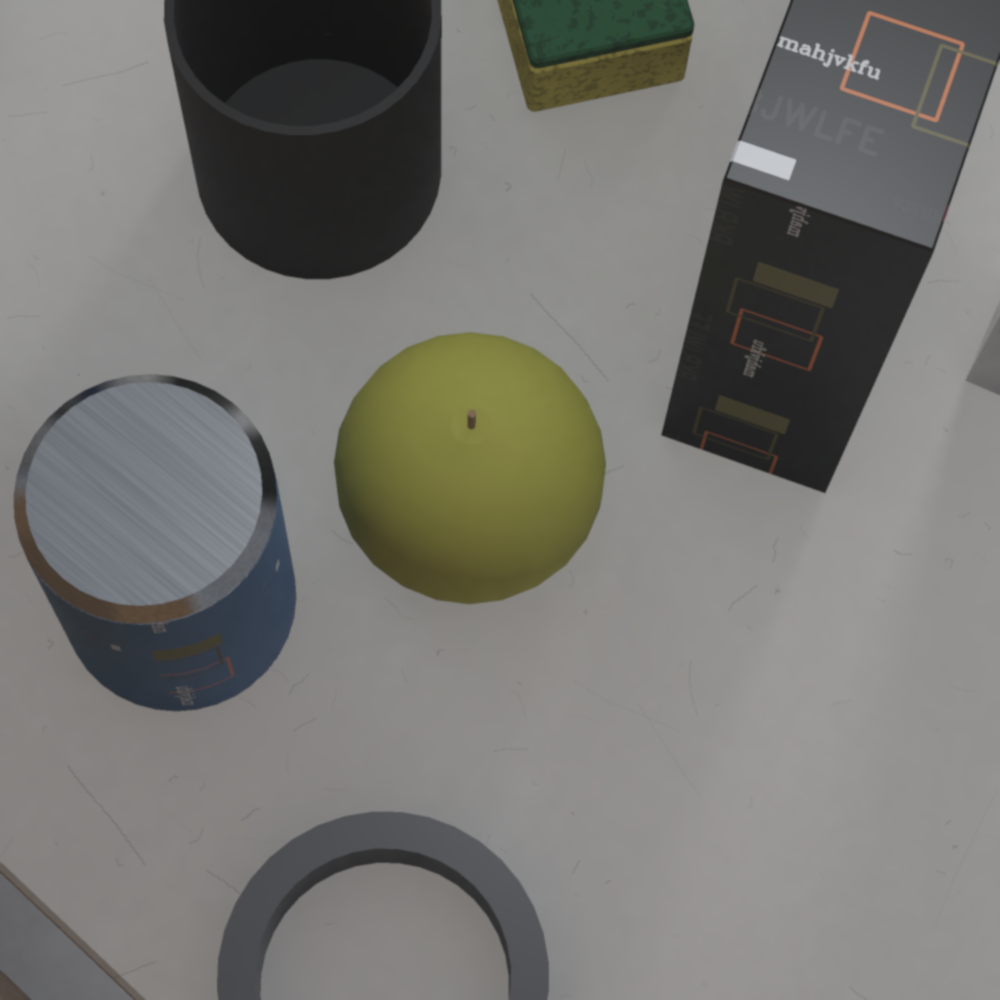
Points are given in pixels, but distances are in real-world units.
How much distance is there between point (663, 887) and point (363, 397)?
17.8 cm

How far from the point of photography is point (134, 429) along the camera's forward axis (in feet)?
2.36

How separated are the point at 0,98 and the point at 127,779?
0.24m

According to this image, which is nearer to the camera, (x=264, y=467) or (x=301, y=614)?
(x=264, y=467)

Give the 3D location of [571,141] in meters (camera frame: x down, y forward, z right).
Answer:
(-0.123, 0.874, 0.024)

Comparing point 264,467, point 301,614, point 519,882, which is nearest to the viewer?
point 264,467

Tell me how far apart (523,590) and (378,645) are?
0.06m

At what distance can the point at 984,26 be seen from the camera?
2.205 ft

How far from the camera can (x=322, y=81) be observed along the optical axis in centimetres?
87.4

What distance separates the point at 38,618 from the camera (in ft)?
2.68

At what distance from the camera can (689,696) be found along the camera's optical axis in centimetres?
81.3

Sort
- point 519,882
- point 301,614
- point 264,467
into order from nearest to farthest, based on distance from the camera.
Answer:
1. point 264,467
2. point 519,882
3. point 301,614

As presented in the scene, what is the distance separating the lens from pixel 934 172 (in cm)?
65.8

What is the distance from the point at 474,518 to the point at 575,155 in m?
0.17

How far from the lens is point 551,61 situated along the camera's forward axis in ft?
2.77

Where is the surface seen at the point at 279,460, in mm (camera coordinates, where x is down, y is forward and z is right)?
(-13, 835, -72)

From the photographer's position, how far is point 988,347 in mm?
819

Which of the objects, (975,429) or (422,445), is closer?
(422,445)

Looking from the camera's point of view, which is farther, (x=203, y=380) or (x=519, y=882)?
(x=203, y=380)

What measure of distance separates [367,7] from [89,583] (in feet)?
0.77

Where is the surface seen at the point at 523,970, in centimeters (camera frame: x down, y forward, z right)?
(14.0, 76.0, 0.7)

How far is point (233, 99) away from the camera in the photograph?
871 mm

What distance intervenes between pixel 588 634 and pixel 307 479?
105 mm
